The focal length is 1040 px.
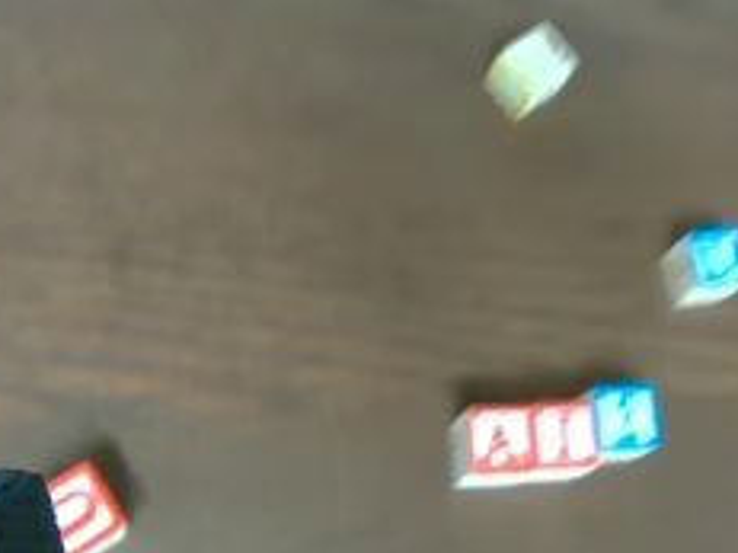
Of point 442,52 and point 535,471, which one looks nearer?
point 535,471

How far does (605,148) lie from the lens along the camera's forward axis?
1.835 ft

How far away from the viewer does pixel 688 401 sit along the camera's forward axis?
520 mm

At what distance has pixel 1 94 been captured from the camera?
512 mm

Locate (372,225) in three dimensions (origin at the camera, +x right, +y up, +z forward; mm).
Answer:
(3, 26, 521)

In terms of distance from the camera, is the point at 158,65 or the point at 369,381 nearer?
the point at 369,381

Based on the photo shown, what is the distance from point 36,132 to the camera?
1.668ft

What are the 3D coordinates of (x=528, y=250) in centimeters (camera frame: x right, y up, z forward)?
(8.3, 1.3, 53.2)

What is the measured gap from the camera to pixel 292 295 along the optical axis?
0.504 metres

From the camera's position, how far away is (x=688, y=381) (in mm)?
523

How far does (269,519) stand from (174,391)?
0.229 feet

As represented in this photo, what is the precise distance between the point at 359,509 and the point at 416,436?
0.136 ft

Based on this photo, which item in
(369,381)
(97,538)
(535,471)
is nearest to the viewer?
(97,538)

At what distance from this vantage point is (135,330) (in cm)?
48.7

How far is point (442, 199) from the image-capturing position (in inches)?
20.96

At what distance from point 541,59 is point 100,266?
24.0cm

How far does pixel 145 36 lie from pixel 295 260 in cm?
13.9

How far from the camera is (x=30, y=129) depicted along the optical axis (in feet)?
1.669

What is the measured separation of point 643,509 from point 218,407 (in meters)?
0.204

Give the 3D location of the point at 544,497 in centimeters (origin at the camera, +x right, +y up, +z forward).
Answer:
(8.3, -10.2, 49.2)

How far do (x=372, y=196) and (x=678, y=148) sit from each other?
0.591ft

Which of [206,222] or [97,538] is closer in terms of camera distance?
[97,538]

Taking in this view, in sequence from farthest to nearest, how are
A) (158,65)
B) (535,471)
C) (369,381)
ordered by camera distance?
(158,65) → (369,381) → (535,471)
